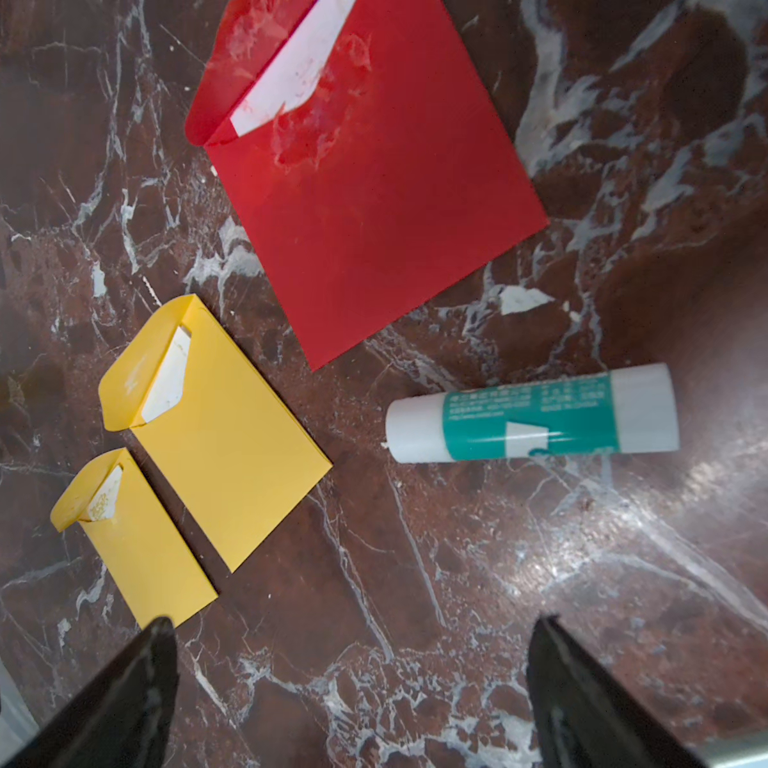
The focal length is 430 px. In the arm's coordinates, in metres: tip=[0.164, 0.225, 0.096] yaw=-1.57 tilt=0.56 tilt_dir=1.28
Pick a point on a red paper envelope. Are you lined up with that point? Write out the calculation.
Red paper envelope: at (368, 200)
Spot straight below the gripper: (473, 459)
Error right in the picture ≈ -0.048 m
Error up in the picture ≈ 0.090 m
Picture right, in the arm's axes = (cos(yaw), sin(yaw)) = (cos(-1.57), sin(-1.57)) = (0.001, -1.000)
Picture up, in the arm's axes = (-sin(yaw), cos(yaw)) = (1.000, 0.001)
Move = error right · picture right + error up · picture up = -0.048 · (0.001, -1.000) + 0.090 · (1.000, 0.001) = (0.090, 0.048) m
Goal = tip + move = (0.164, 0.225) + (0.090, 0.048) = (0.254, 0.273) m
Distance to move = √(0.090² + 0.048²) = 0.102 m
Lined up (within 0.02 m)? 0.102 ≥ 0.02, so no
